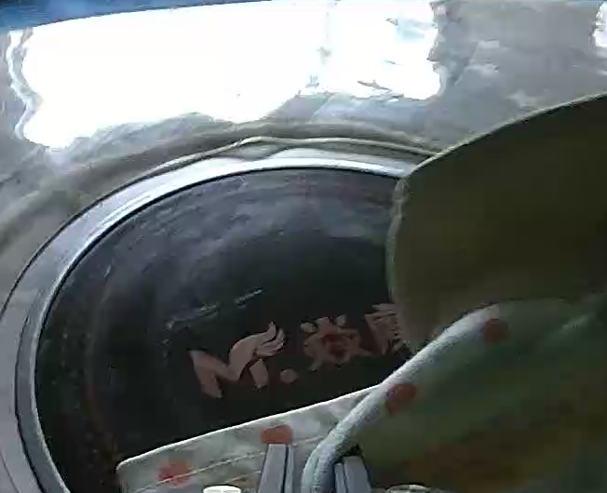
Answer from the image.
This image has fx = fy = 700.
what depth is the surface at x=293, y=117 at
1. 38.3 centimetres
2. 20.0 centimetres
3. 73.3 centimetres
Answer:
1
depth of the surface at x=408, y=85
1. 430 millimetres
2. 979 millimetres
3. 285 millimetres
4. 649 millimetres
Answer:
1
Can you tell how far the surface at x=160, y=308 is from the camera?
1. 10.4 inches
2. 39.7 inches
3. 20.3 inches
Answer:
1
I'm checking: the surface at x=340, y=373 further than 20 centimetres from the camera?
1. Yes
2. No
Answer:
1
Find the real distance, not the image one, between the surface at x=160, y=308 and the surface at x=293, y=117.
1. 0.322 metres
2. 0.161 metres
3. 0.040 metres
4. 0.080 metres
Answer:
2
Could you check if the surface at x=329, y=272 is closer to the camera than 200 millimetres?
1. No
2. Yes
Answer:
1
